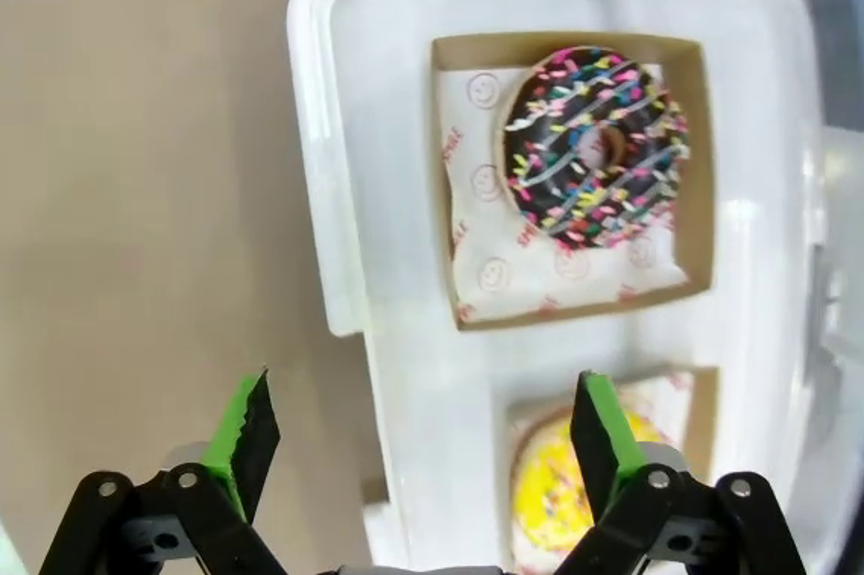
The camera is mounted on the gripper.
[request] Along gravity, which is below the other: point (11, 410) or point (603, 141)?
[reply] point (11, 410)
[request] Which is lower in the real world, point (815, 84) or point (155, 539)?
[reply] point (815, 84)
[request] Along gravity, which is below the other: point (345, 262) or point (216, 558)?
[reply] point (345, 262)
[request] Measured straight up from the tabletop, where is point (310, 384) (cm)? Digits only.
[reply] 0
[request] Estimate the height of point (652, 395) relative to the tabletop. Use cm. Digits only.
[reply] 2
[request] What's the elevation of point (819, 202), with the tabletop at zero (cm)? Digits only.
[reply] 2
